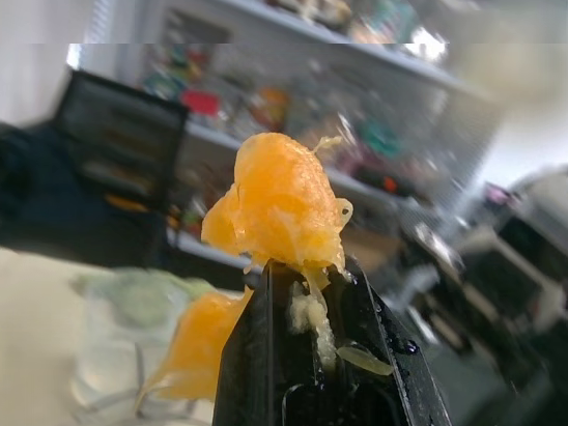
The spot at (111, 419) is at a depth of 36.1cm.
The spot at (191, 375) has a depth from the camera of 10.1cm.
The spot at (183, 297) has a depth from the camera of 47.8cm.
